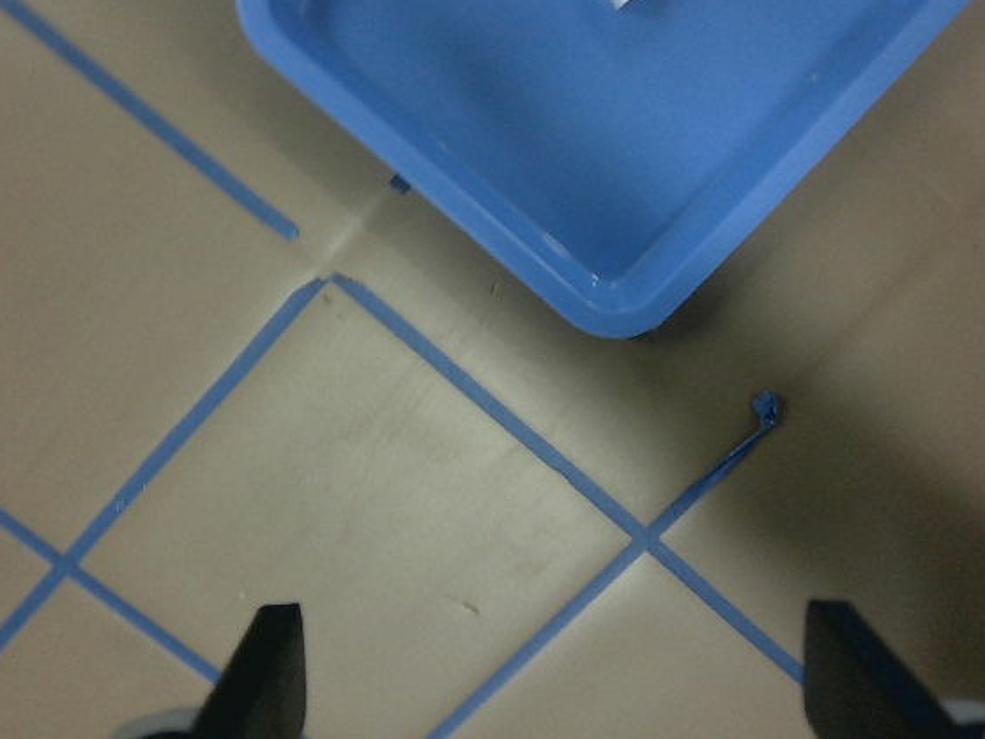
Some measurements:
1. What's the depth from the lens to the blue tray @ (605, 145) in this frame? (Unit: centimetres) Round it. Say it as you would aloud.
Forty-four centimetres
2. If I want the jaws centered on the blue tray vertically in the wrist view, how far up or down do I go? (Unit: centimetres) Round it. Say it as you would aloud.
Up by twelve centimetres
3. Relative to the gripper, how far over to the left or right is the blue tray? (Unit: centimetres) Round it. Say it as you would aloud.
Right by four centimetres
